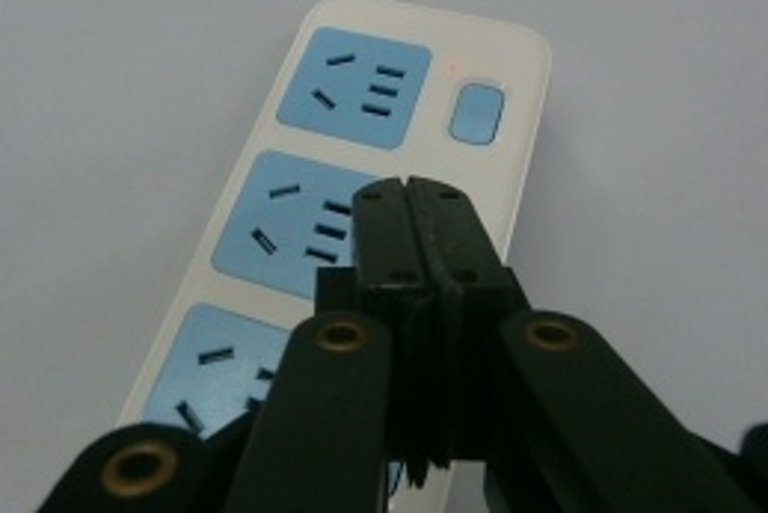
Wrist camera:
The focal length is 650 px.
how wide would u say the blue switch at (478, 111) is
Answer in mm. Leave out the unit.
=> 12
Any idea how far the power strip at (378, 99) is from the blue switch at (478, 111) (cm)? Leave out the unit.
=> 2.6
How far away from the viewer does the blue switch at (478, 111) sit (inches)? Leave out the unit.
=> 6.5
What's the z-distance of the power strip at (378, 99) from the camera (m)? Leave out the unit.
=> 0.169
